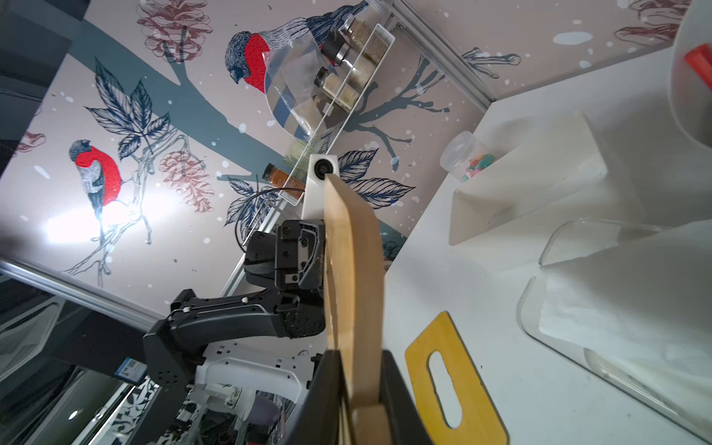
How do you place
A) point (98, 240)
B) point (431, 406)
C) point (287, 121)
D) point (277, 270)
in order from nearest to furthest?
point (277, 270) → point (431, 406) → point (287, 121) → point (98, 240)

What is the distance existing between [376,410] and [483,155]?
1.782 feet

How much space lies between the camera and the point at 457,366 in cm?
39.3

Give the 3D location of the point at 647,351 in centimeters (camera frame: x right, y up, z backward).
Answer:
(19.9, -8.4, -17.1)

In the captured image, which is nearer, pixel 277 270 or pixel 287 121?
pixel 277 270

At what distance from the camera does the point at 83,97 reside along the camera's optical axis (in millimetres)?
584

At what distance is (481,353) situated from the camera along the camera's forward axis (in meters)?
0.370

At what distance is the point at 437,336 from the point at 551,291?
0.265 m

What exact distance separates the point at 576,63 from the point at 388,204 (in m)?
0.512

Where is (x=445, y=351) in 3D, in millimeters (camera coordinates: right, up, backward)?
(151, -208, -425)

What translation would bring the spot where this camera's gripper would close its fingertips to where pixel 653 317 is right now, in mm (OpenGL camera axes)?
(201, -12, -74)

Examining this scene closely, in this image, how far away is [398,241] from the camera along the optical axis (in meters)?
0.805

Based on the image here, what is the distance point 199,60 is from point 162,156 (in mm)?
244

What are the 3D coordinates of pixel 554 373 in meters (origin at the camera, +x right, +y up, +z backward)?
(0.226, -0.164, -0.285)

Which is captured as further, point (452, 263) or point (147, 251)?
point (147, 251)

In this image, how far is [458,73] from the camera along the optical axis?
702 mm

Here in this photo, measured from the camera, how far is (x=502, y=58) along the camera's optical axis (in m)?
0.611

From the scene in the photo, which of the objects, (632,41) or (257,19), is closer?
(632,41)

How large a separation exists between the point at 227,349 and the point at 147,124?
0.562 metres

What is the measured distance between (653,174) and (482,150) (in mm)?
252

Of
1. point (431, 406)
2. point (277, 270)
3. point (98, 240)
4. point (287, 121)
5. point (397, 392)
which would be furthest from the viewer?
point (98, 240)

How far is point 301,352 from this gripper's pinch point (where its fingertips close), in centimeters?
43.6

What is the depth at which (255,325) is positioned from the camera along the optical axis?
0.357 meters

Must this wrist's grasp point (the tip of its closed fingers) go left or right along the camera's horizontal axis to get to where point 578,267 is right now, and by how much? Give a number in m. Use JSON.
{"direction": "right", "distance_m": 0.194}

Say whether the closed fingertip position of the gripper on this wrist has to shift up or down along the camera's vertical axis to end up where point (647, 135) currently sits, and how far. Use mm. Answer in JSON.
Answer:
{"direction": "up", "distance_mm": 153}

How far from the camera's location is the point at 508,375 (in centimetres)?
32.6

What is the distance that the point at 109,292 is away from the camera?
2.234ft
